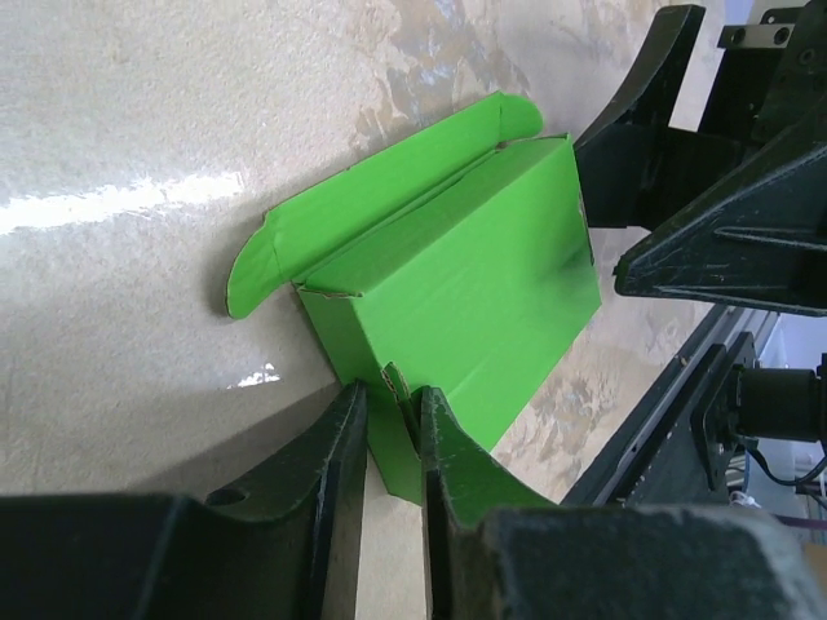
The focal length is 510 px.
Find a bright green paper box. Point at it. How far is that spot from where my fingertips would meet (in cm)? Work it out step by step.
Where the fingertips would meet: pixel (393, 397), depth ≈ 14.8 cm
Bright green paper box: pixel (437, 258), depth ≈ 14.6 cm
Forward = object depth − fingertip depth = 14.6 − 14.8 = -0.2 cm
Right of the fingertips ≈ 1.3 cm
Down from the fingertips ≈ -4.0 cm
Distance = √(forward² + right² + down²) = √((-0.2)² + 1.3² + (-4.0)²) = 4.2 cm
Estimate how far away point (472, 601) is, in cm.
4.1
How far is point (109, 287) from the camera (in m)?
0.114
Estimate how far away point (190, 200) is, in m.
0.128
